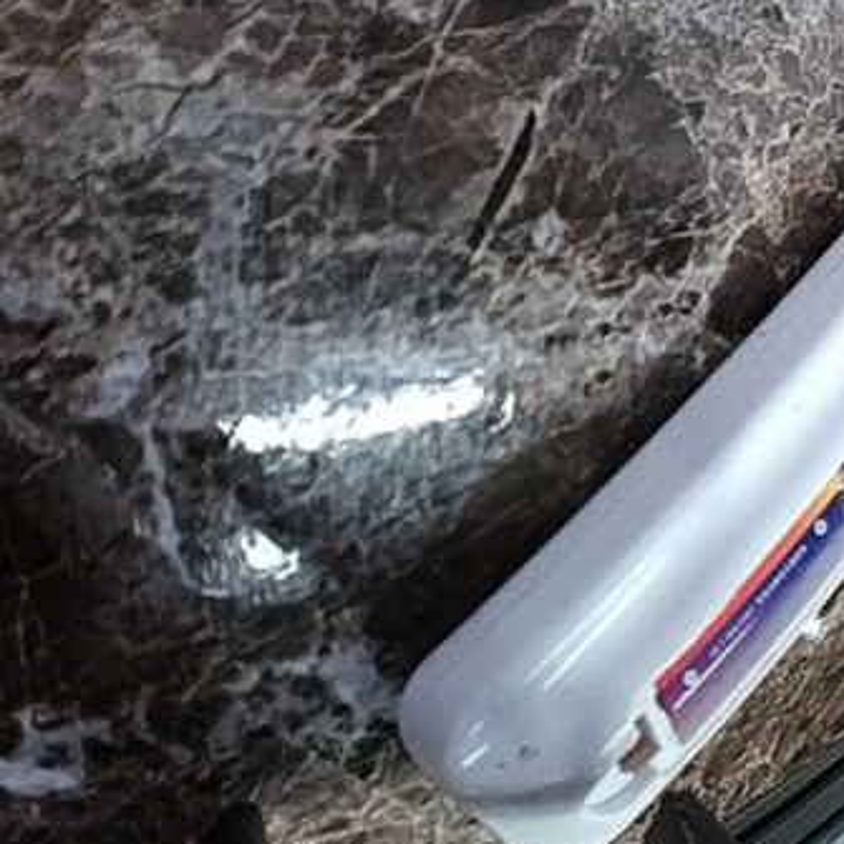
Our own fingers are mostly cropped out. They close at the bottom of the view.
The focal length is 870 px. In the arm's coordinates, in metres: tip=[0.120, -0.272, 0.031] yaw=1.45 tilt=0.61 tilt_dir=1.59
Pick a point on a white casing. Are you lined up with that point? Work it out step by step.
White casing: at (522, 716)
Where the gripper would land if it went straight down: (373, 745)
Error right in the image ≈ 0.010 m
Error up in the image ≈ 0.013 m
Image right, in the arm's axes = (cos(yaw), sin(yaw)) = (cos(1.45), sin(1.45)) = (0.121, 0.993)
Image up, in the arm's axes = (-sin(yaw), cos(yaw)) = (-0.993, 0.121)
Move = error right · image right + error up · image up = 0.010 · (0.121, 0.993) + 0.013 · (-0.993, 0.121) = (-0.012, 0.012) m
Goal = tip + move = (0.120, -0.272) + (-0.012, 0.012) = (0.108, -0.260) m
Length of the move = √((-0.012)² + 0.012²) = 0.017 m
Lined up (within 0.02 m)? 0.017 < 0.02, so yes
